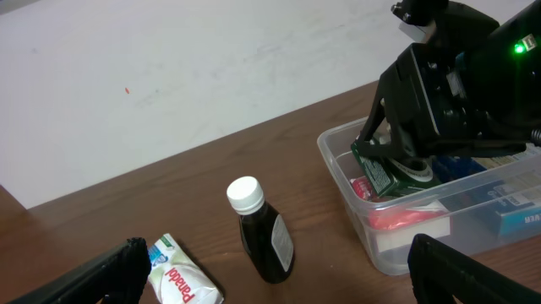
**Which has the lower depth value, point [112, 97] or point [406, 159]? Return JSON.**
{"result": "point [406, 159]"}

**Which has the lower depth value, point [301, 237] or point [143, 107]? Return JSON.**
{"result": "point [301, 237]"}

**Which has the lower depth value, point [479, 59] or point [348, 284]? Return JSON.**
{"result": "point [479, 59]"}

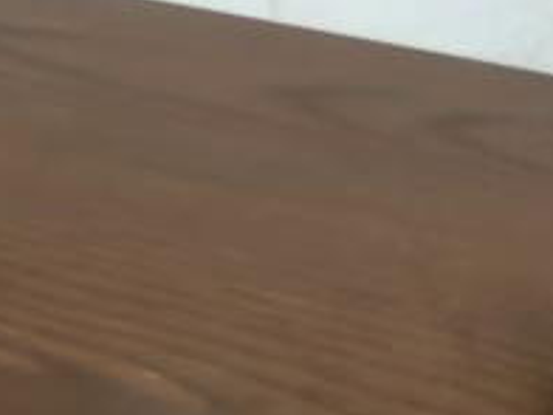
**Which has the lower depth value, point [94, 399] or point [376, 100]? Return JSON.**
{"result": "point [94, 399]"}

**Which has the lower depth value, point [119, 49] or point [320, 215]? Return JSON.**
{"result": "point [320, 215]"}

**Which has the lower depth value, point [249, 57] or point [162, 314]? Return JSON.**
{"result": "point [162, 314]"}

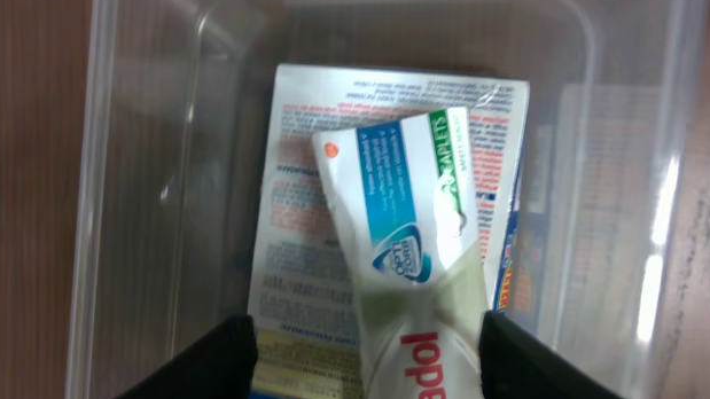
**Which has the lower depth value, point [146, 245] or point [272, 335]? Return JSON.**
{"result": "point [272, 335]"}

